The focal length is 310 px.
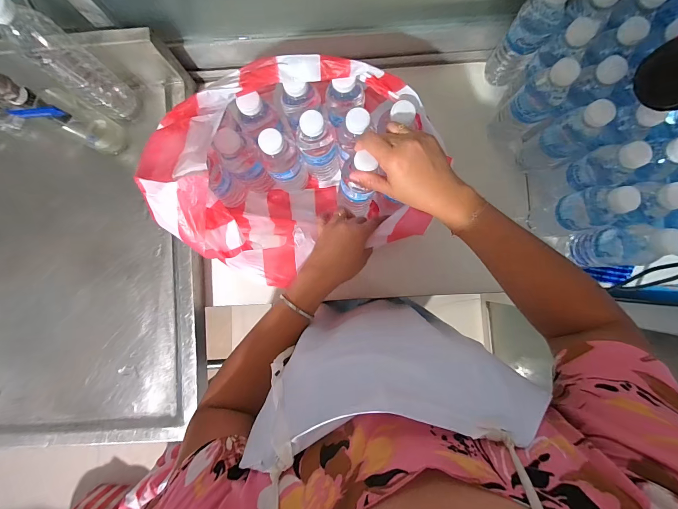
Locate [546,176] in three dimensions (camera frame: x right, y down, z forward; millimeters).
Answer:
(359, -135, 540)

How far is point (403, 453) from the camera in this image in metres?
0.207

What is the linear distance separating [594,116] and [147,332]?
2.380ft

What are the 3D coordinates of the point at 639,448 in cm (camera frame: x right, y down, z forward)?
(19.8, 12.8, 20.5)

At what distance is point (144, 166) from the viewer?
31.7 centimetres

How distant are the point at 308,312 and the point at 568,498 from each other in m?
0.283

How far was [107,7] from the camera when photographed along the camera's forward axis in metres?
0.446

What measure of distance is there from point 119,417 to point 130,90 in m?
0.552

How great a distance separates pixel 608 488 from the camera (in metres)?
0.181

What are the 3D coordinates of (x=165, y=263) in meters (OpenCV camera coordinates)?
(-0.297, 0.015, 0.533)

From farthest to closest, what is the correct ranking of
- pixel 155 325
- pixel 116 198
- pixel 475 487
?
1. pixel 116 198
2. pixel 155 325
3. pixel 475 487

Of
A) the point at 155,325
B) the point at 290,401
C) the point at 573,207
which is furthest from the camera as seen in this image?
the point at 155,325

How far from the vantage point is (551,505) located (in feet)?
0.582

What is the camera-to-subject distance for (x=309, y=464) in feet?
0.705

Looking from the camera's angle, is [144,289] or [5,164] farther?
[5,164]

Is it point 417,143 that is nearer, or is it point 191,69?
point 417,143

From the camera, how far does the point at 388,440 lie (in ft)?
0.728

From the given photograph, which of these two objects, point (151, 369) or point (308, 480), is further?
point (151, 369)

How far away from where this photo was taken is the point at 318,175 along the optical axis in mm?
556

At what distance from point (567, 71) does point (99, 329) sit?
0.807 m

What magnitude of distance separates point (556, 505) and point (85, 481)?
190.0 centimetres

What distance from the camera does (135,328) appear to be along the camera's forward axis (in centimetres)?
53.4

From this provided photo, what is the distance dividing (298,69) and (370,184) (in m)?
0.165
